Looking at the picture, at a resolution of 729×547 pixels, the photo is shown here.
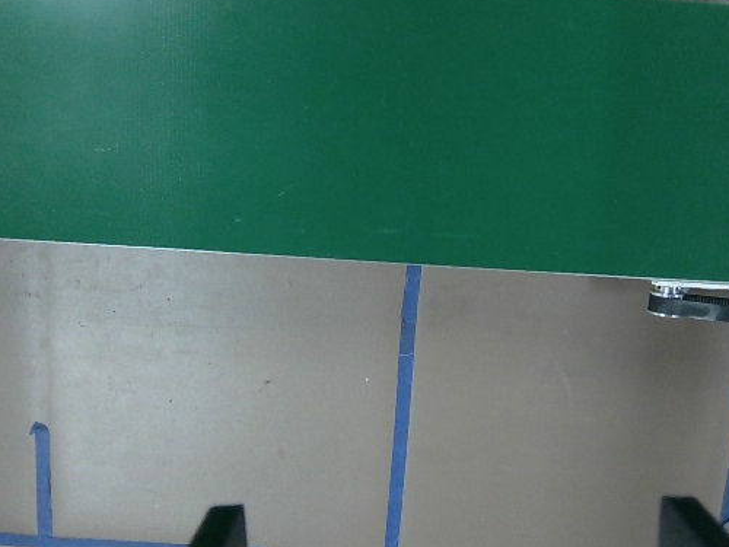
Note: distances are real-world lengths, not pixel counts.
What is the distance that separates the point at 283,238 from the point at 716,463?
34.2cm

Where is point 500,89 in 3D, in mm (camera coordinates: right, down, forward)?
(72, -97, 356)

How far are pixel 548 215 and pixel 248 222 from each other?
0.537ft

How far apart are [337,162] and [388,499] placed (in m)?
0.248

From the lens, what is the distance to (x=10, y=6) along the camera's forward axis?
0.361m

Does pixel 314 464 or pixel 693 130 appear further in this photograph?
pixel 314 464

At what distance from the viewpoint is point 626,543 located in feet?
1.571

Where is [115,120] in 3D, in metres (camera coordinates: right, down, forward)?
(-0.132, -0.082, 0.367)

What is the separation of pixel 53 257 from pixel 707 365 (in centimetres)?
44.4

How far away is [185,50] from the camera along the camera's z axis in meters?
0.361

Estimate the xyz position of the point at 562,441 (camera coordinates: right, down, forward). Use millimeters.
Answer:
(137, 117, 467)

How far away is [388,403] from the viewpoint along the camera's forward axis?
466mm

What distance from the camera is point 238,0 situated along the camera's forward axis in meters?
0.355

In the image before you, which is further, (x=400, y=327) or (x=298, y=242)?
(x=400, y=327)

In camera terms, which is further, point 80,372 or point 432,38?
point 80,372

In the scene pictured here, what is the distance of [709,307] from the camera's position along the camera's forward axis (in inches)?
15.36

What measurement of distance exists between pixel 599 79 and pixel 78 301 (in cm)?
35.3

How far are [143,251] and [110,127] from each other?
0.345 ft

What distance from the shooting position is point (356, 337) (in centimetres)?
45.8

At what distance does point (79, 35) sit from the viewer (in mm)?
362

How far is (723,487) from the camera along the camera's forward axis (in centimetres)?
46.9
